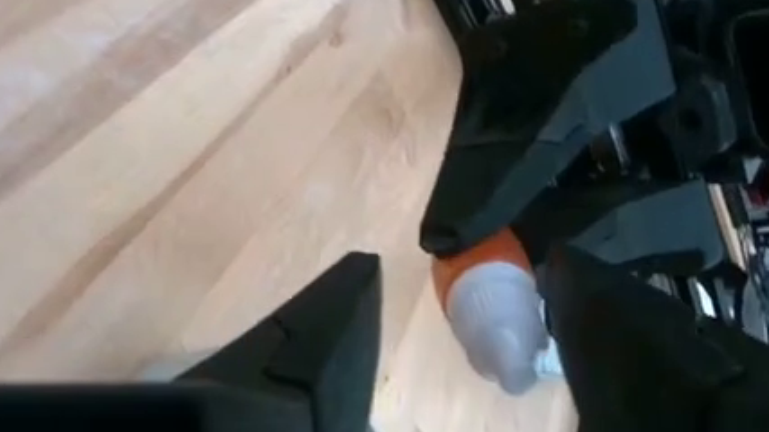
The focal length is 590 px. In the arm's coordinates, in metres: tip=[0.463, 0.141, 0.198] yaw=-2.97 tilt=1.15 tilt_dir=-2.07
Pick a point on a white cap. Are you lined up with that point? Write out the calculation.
White cap: at (497, 328)
Spot straight below the gripper: (8, 345)
Offset right in the image ~ 0.006 m
Offset up in the image ~ -0.012 m (measured in the arm's xy plane; from this camera angle, the point appears above the landing spot)
Image right, in the arm's axes = (cos(yaw), sin(yaw)) = (cos(-2.97), sin(-2.97)) = (-0.985, -0.171)
Image up, in the arm's axes = (-sin(yaw), cos(yaw)) = (0.171, -0.985)
Move = offset right * image right + offset up * image up = 0.006 * (-0.985, -0.171) + (-0.012) * (0.171, -0.985) = (-0.008, 0.011) m
New position = tip + move = (0.463, 0.141) + (-0.008, 0.011) = (0.455, 0.152) m
Length of the move = sqrt((-0.008)**2 + 0.011**2) = 0.014 m
Lined up (within 0.02 m)? 0.014 < 0.02, so yes
